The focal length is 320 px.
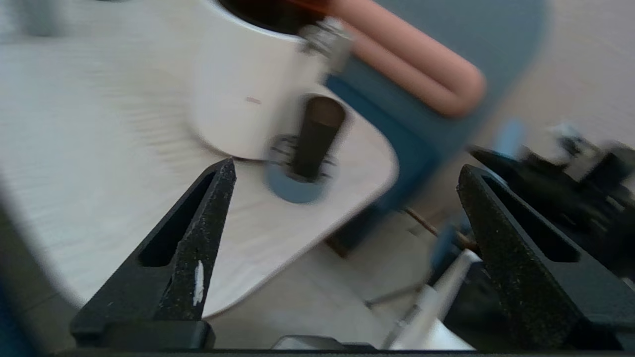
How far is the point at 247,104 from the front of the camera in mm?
484

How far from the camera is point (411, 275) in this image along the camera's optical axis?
1.43 meters

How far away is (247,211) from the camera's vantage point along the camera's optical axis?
20.14 inches

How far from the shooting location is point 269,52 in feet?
1.41

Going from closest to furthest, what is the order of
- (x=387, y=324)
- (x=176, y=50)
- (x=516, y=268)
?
(x=516, y=268), (x=176, y=50), (x=387, y=324)

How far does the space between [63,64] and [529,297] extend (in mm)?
801

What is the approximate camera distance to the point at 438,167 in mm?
1450

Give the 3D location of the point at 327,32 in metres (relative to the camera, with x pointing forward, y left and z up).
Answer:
(0.421, -0.013, 0.198)

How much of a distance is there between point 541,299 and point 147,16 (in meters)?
1.02

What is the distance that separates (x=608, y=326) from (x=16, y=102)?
0.72 metres

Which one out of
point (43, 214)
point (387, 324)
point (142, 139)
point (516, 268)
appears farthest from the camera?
point (387, 324)

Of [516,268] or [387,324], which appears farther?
[387,324]

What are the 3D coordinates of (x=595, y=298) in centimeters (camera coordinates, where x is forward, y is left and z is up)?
(6.9, -6.0, -2.5)

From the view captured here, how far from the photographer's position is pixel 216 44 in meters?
0.44

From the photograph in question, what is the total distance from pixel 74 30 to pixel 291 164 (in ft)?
1.95

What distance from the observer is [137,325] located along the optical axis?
0.208 feet

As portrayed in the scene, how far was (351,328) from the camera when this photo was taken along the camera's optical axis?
1187 millimetres

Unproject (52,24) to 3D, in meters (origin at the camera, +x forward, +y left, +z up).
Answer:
(0.635, 0.528, 0.317)

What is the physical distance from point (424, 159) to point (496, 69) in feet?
1.36

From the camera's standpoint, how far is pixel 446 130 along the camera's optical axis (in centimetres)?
134.2

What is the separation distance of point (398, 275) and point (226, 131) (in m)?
1.12

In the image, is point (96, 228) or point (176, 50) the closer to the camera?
point (96, 228)

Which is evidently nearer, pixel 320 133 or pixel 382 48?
pixel 320 133
